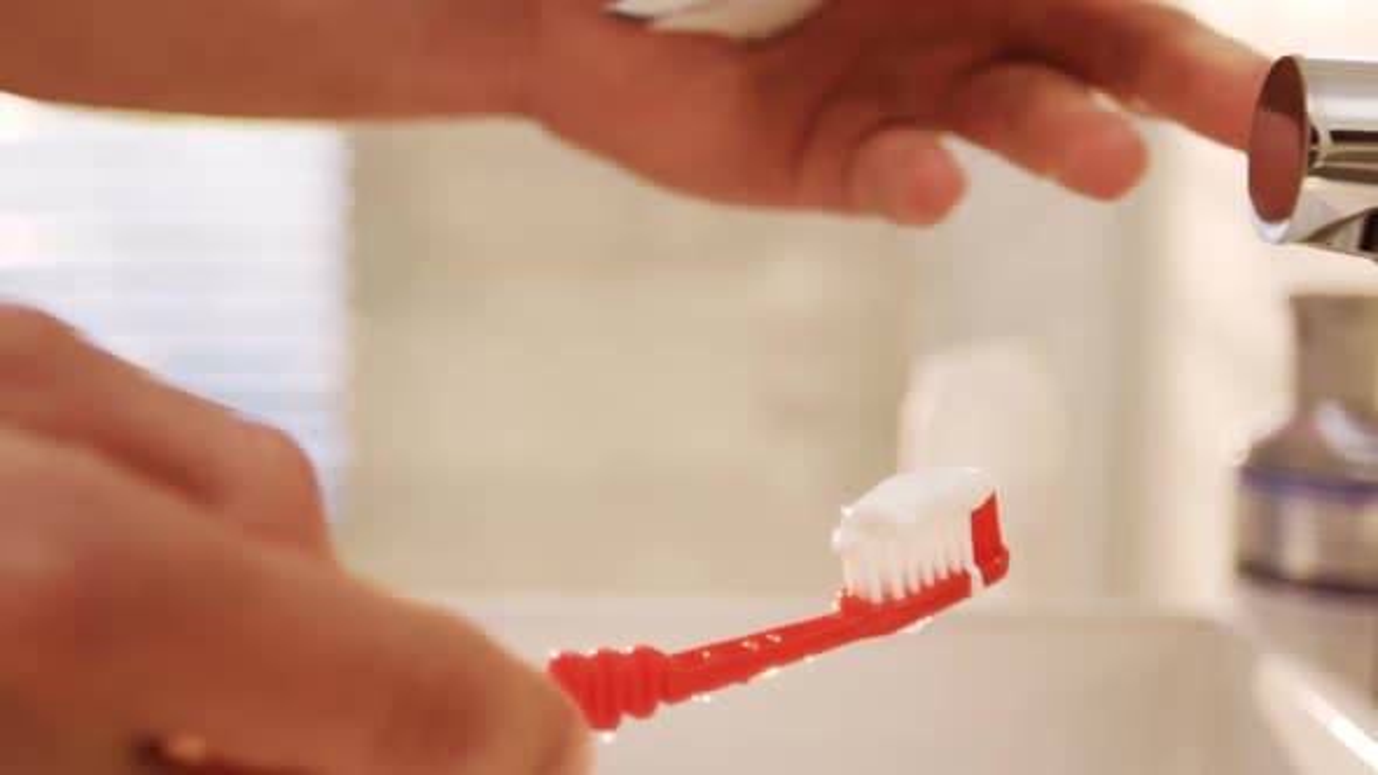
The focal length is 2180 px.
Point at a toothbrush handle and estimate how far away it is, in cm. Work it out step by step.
Pixel: (734, 657)
Edges: (571, 694), (1000, 573)
Apparent size = √((1000 - 571)² + (694 - 573)²) = 446 px
Real size ≈ 7.1 cm
Depth = focal length × real size / apparent size = 2180 × 7.1 / 446 = 34.7 cm
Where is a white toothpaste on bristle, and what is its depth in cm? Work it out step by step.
Pixel: (912, 533)
Edges: (844, 575), (991, 484)
Apparent size = √((991 - 844)² + (575 - 484)²) = 173 px
Real size ≈ 3.0 cm
Depth = focal length × real size / apparent size = 2180 × 3.0 / 173 = 37.8 cm
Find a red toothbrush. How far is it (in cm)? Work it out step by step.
Pixel: (879, 596)
Edges: (585, 713), (996, 512)
Apparent size = √((996 - 585)² + (713 - 512)²) = 458 px
Real size ≈ 7.8 cm
Depth = focal length × real size / apparent size = 2180 × 7.8 / 458 = 37.1 cm
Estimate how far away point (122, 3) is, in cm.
51.4
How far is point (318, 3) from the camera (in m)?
0.518
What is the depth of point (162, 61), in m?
0.523
